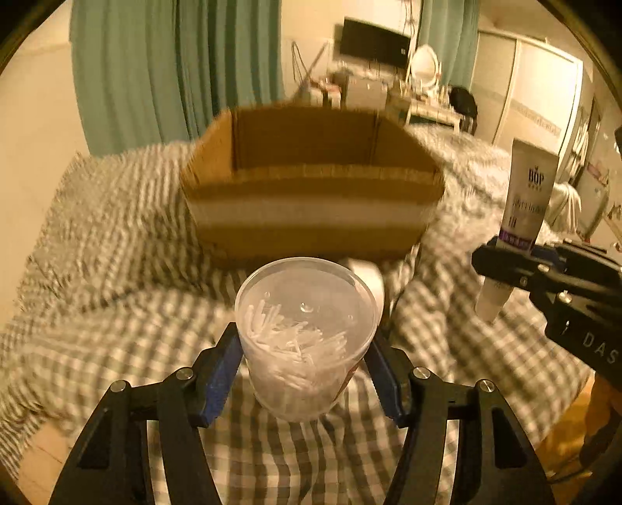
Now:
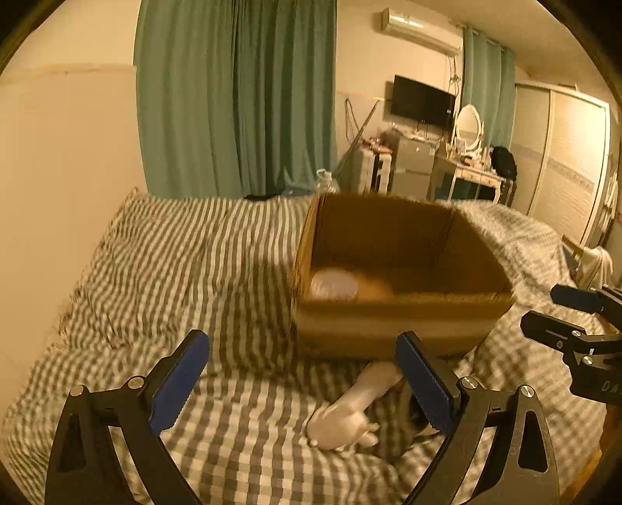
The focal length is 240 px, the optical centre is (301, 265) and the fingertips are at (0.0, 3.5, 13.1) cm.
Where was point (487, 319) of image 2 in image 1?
[415, 203]
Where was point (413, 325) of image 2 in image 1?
[327, 207]
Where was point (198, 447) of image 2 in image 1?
[96, 353]
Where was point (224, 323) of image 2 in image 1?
[146, 246]
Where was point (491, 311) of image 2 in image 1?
[418, 193]
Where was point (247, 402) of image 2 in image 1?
[152, 310]
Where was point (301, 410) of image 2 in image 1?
[208, 315]
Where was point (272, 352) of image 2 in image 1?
[186, 264]
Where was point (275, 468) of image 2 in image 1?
[165, 371]
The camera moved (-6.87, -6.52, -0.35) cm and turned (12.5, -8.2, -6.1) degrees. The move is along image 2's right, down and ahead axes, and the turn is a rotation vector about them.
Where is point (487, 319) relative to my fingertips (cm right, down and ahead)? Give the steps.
Same point in image 1: (415, 203)
Lens distortion: too large to triangulate
Estimated depth ≈ 21.6 cm
Right of the camera ≈ 22.1 cm
Down from the camera ≈ 6.4 cm
Offset = (right, down, depth) − fingertips = (22.1, 6.4, 21.6) − (0.0, 3.5, 13.1) = (22.1, 2.9, 8.5) cm
Between the fingers? no
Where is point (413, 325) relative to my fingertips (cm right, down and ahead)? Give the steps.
Same point in image 1: (327, 207)
Lens distortion: too large to triangulate
Estimated depth ≈ 22.3 cm
Right of the camera ≈ 11.5 cm
Down from the camera ≈ 6.2 cm
Offset = (right, down, depth) − fingertips = (11.5, 6.2, 22.3) − (0.0, 3.5, 13.1) = (11.5, 2.7, 9.2) cm
Between the fingers? no
